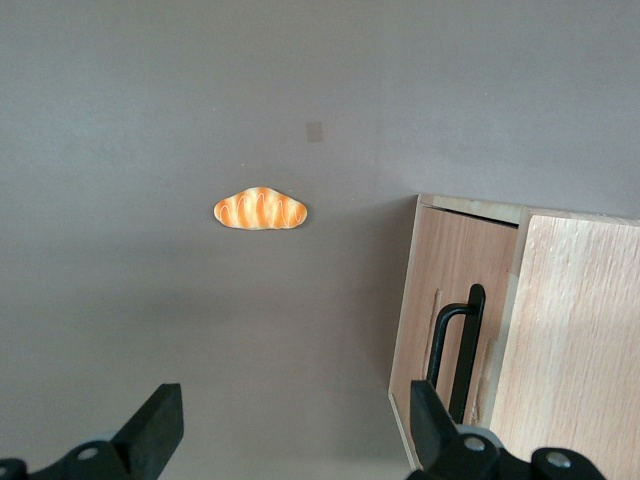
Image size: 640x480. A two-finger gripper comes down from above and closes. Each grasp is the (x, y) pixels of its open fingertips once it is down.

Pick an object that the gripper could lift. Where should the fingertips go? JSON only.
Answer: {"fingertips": [[261, 181], [262, 234]]}

